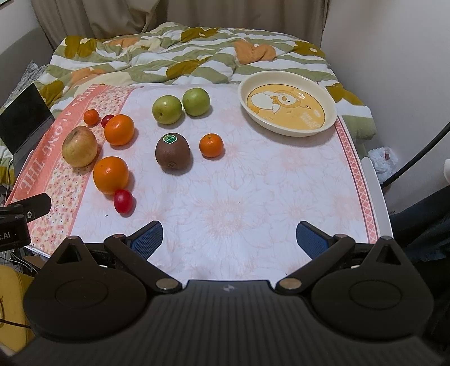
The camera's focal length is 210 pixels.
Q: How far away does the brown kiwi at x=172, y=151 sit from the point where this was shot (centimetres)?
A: I'd estimate 29.3 centimetres.
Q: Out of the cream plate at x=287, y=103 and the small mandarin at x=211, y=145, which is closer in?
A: Looks like the small mandarin.
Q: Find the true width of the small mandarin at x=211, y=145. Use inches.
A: Probably around 1.5 inches.
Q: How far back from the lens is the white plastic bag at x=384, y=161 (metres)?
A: The depth is 0.671 metres.
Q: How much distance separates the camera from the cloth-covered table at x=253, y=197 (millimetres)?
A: The cloth-covered table at x=253, y=197 sits about 298 millimetres away.
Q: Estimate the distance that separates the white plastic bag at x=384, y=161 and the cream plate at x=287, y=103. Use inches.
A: Close to 22.6 inches.
